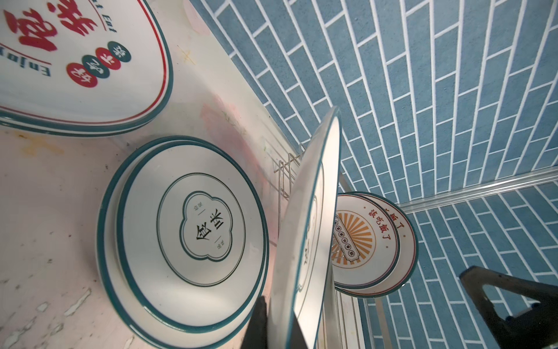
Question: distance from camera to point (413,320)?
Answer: 639 mm

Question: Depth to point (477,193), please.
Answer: 688 mm

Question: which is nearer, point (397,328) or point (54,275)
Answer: point (54,275)

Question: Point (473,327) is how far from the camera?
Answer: 560 mm

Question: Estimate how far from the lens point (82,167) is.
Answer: 151 mm

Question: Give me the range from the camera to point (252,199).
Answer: 282 mm

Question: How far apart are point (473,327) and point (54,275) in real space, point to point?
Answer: 901 mm

